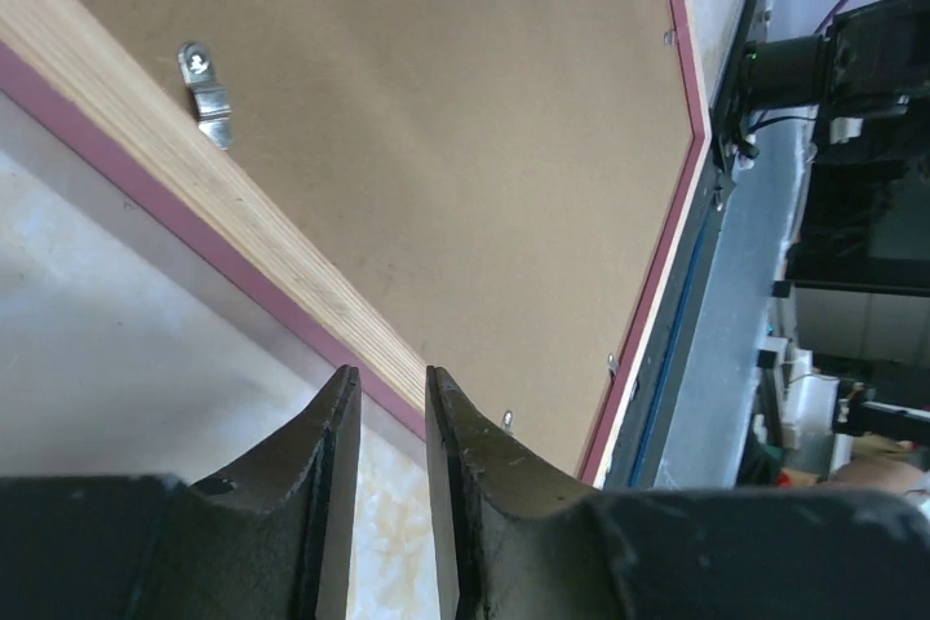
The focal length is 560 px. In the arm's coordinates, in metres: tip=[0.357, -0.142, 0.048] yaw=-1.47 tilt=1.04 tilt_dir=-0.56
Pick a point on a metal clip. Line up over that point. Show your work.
Metal clip: at (195, 61)
Going straight down, the gripper lands at: (328, 366)
Gap right in the picture ~ -0.039 m
Gap up in the picture ~ 0.079 m
Picture right, in the arm's axes = (cos(yaw), sin(yaw)) = (cos(-1.47), sin(-1.47)) = (0.101, -0.995)
Picture up, in the arm's axes = (-sin(yaw), cos(yaw)) = (0.995, 0.101)
Move = gap right * picture right + gap up * picture up = -0.039 * (0.101, -0.995) + 0.079 * (0.995, 0.101) = (0.075, 0.047) m
Goal = tip + move = (0.357, -0.142) + (0.075, 0.047) = (0.432, -0.095) m
Length of the move = sqrt(0.075**2 + 0.047**2) = 0.089 m
Already lined up (within 0.02 m)? 0.089 >= 0.02, so no
